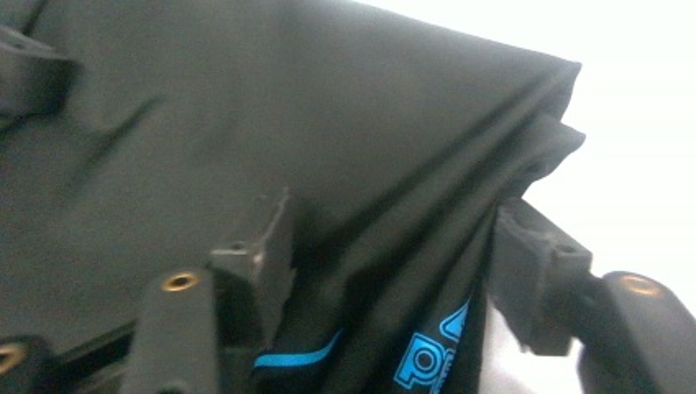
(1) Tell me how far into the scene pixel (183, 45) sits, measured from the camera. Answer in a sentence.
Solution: That's 14.4 centimeters.
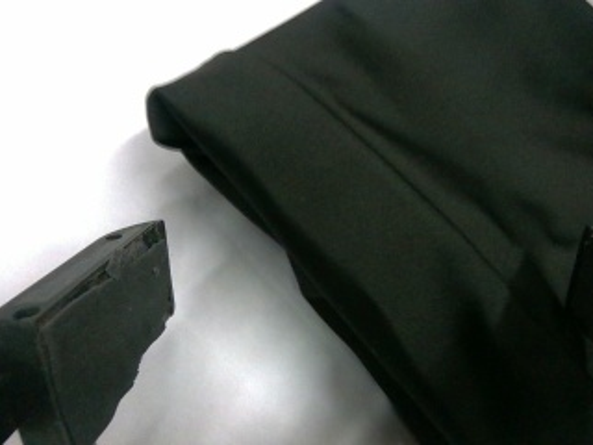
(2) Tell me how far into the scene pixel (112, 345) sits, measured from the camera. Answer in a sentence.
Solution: That's 7.2 centimeters.
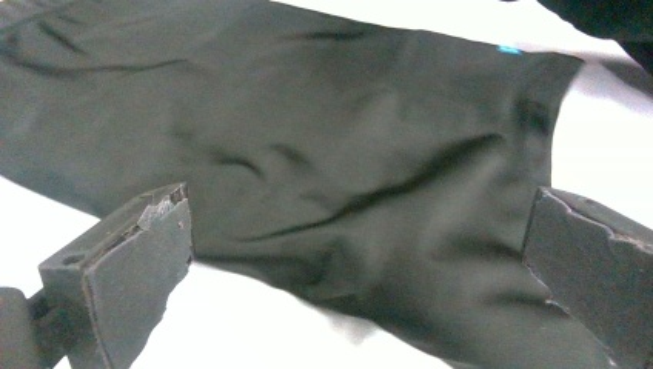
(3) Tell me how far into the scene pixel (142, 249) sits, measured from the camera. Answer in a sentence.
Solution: That's 6.9 centimeters.
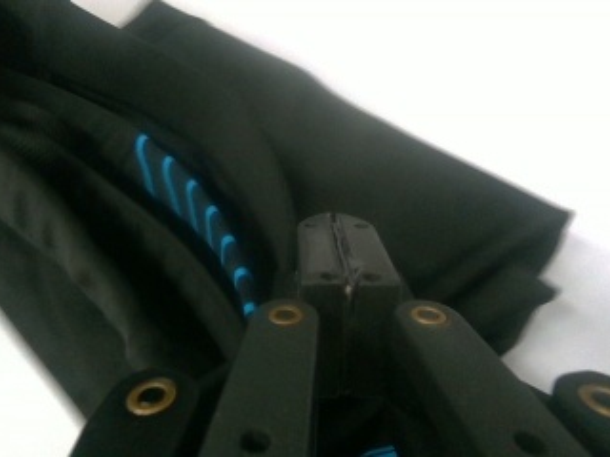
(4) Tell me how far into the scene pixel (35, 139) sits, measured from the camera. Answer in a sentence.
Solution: That's 17.0 centimeters.
